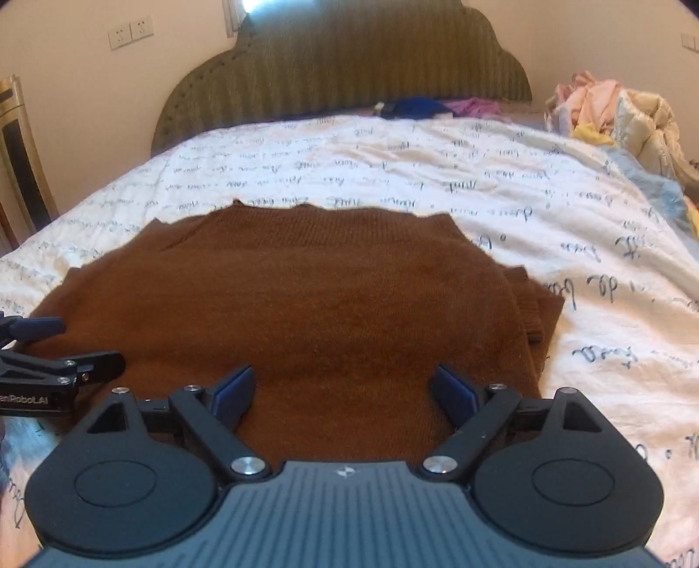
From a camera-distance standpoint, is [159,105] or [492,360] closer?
[492,360]

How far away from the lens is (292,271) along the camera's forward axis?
23.9 centimetres

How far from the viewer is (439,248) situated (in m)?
0.242

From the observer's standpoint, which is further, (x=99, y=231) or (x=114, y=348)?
(x=99, y=231)

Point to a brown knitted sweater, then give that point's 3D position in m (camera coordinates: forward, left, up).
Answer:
(297, 306), at (0.206, 0.033, -0.007)

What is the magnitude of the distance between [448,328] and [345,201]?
22.1 cm

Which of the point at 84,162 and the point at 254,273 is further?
the point at 84,162

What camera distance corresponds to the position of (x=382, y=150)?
1.550 feet

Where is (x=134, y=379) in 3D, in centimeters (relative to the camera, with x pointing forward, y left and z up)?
(16.9, 13.6, -5.3)

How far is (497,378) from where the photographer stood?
0.155 metres

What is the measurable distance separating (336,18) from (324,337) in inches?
54.02

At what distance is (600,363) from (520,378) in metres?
0.060

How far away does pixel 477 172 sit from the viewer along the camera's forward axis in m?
0.387

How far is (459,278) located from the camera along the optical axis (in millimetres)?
213

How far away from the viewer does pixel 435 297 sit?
0.664ft

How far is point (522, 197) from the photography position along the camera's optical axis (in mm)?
308

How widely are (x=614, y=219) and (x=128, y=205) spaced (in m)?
0.663

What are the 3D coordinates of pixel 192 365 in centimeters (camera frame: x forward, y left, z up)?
(17.7, 9.4, -4.2)
